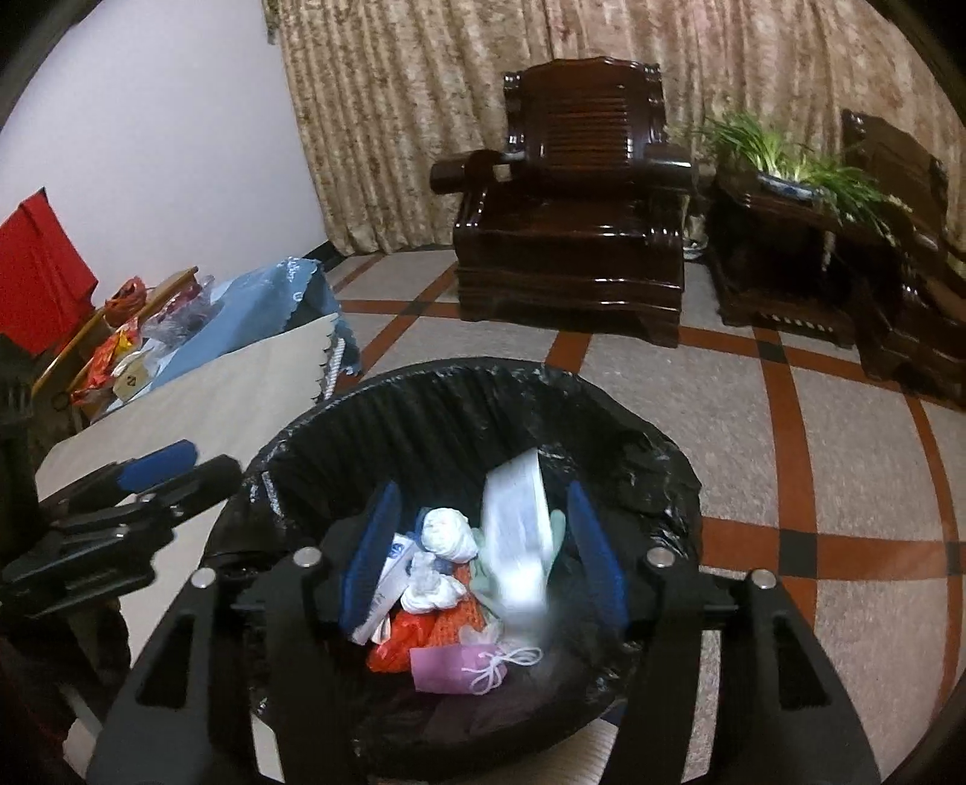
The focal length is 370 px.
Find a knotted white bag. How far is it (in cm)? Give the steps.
Position in the image: (444, 532)
Edges: (421, 532), (474, 538)
Apparent size = sqrt((474 - 421)^2 + (538 - 532)^2) = 53 px
Actual size: about 4.9 cm
Distance from the camera = focal length * actual size / apparent size = 370 * 4.9 / 53 = 34.2 cm
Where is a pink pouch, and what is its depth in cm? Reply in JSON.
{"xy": [450, 668], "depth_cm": 21.1}
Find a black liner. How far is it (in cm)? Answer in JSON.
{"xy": [471, 398], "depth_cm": 33.5}
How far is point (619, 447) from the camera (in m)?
0.23
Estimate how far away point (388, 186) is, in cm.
196.4
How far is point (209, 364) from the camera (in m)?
0.54
